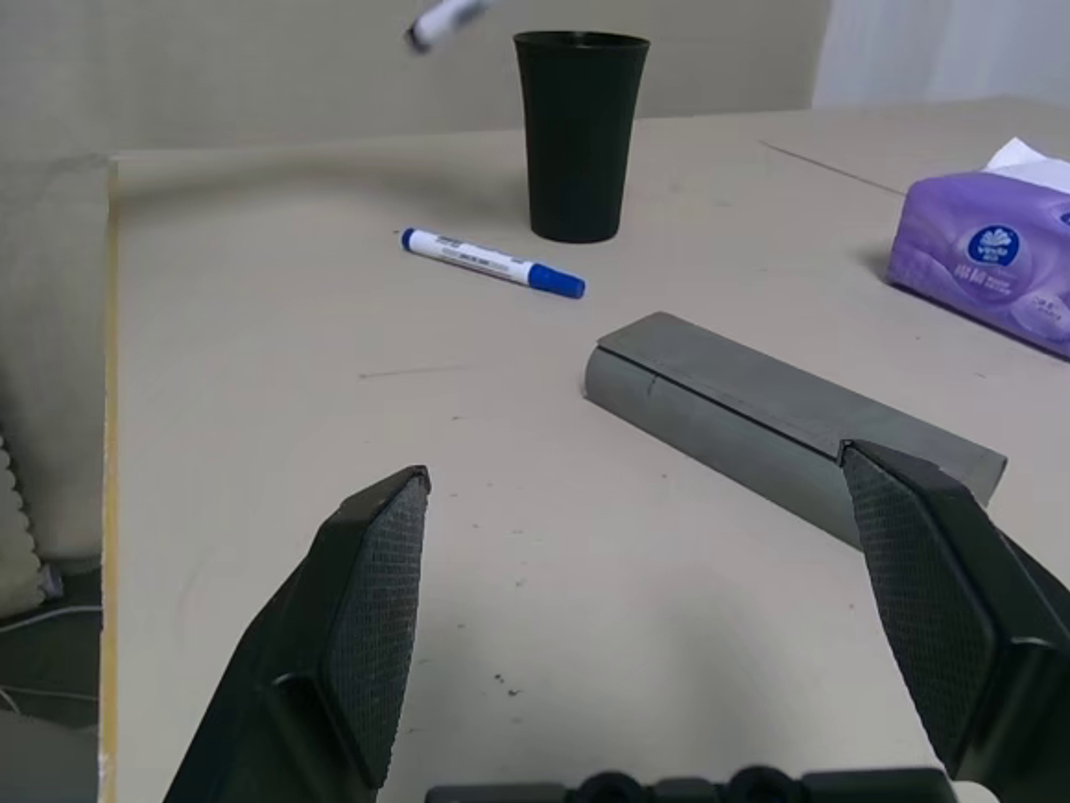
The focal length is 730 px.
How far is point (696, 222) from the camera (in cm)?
53.1
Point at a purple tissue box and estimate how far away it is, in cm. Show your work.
Pixel: (1067, 272)
Endpoints: (1017, 337), (1056, 191)
Size in pixels = √((1056 - 1017)² + (337 - 191)²) = 151 px
Physical size ≈ 7.8 cm
Depth = focal length · physical size / size in pixels = 730 · 7.8 / 151 = 37.7 cm
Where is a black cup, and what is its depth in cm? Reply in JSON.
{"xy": [580, 78], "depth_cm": 43.0}
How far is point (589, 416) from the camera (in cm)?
31.5
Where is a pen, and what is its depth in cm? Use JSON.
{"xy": [462, 253], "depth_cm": 43.7}
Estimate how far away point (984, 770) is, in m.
0.086
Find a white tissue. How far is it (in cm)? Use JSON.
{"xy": [1015, 161], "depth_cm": 43.0}
